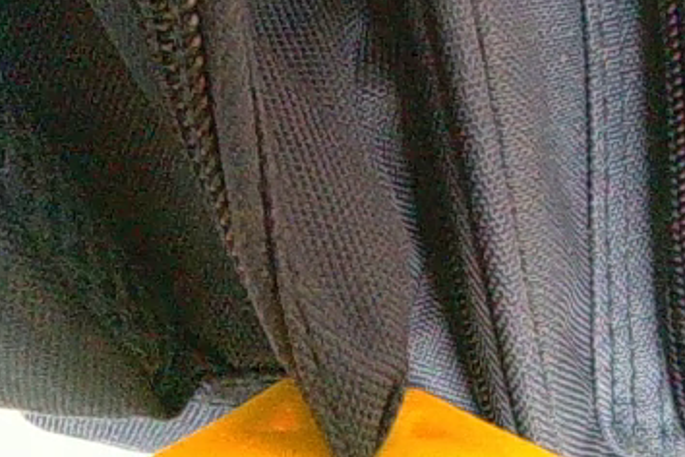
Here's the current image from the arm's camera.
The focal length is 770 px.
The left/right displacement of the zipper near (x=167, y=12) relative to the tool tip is 2 cm to the left.
